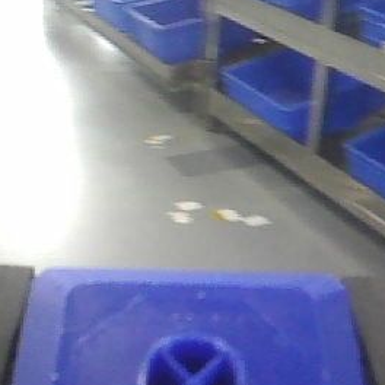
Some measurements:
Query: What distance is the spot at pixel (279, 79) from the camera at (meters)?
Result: 2.60 meters
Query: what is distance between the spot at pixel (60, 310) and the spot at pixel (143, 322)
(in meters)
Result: 0.01 meters
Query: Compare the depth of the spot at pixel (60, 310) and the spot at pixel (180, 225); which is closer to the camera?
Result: the spot at pixel (60, 310)
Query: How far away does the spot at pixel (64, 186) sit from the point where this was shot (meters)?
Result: 2.26 meters
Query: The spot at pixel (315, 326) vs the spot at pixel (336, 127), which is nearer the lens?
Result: the spot at pixel (315, 326)
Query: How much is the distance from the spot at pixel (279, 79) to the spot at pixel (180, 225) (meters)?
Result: 0.79 meters
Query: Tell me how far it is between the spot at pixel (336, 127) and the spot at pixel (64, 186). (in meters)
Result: 0.87 meters
